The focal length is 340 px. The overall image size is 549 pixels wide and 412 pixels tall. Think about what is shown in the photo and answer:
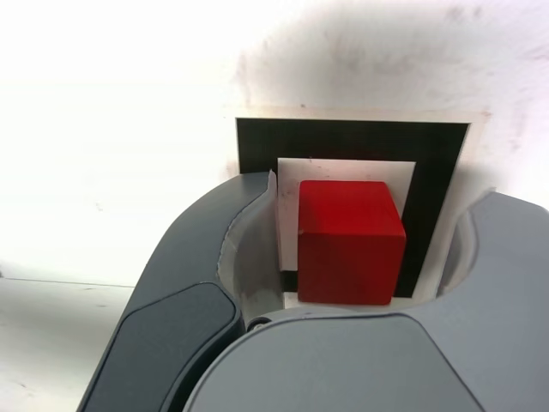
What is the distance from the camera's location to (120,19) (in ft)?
0.412

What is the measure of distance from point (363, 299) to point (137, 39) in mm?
138

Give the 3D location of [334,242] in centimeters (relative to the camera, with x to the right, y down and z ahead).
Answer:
(2.4, 1.4, 12.7)

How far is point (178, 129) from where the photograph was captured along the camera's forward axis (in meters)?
0.148

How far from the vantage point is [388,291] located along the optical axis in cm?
13.7

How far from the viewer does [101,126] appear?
0.150 meters

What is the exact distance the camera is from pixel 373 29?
0.121 metres

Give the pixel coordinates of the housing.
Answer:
(325,369)

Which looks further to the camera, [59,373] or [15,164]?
[59,373]

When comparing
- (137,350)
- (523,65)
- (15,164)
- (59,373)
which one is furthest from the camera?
(59,373)

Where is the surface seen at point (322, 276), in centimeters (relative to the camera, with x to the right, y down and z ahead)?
(2.0, 2.8, 13.5)

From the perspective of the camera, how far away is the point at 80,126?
0.496ft

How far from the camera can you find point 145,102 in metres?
0.143

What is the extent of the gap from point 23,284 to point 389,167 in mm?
235

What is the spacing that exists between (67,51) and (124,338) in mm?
124

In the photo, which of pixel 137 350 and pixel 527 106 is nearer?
pixel 137 350

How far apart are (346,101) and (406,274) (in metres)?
0.104

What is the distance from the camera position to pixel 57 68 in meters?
0.138
